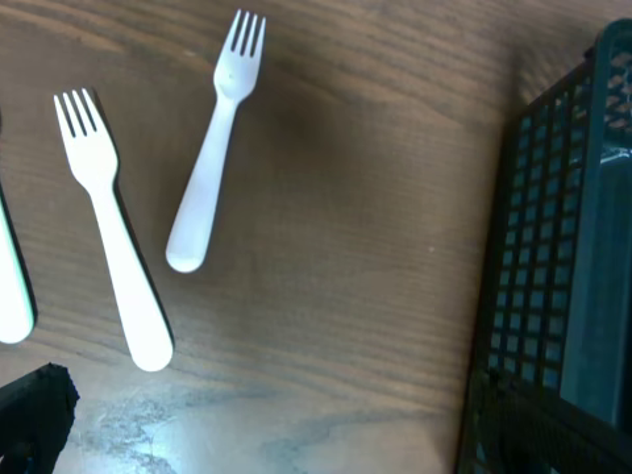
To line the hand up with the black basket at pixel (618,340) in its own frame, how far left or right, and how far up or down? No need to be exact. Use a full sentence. It's 0.23 metres to the right and 0.11 metres down in the gripper's frame.
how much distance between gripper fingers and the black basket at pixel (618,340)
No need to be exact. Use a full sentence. From the fingertips, the distance to the black basket at pixel (618,340) comes to 0.29 metres.
